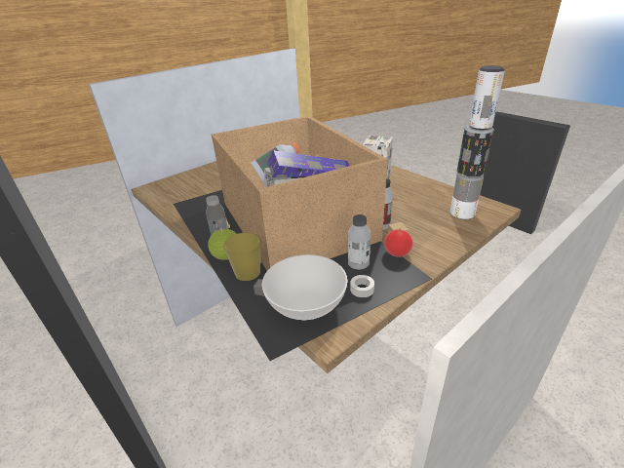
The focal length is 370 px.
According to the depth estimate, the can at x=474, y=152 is 36 in from the camera.
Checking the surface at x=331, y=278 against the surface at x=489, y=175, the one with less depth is the surface at x=331, y=278.
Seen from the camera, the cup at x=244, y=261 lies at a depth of 32 in.
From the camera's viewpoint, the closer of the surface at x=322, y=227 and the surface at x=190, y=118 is the surface at x=322, y=227.
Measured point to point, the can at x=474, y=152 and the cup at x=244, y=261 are 24 in apart.
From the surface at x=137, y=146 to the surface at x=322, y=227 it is 30 in.
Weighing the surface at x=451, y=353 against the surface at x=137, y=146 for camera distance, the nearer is the surface at x=451, y=353.
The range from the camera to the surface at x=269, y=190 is 29 in.
